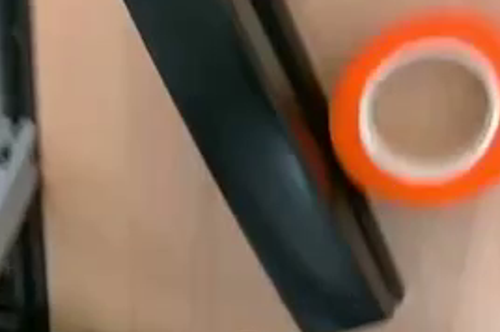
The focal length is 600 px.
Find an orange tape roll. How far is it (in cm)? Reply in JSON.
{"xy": [446, 36], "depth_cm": 18.1}
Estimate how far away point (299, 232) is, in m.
0.197
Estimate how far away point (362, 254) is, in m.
0.204
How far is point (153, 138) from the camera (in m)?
0.253
